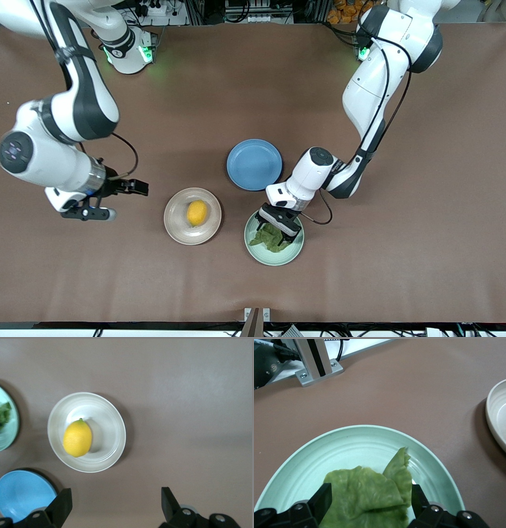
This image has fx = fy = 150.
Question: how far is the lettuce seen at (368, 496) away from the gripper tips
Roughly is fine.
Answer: 1 centimeter

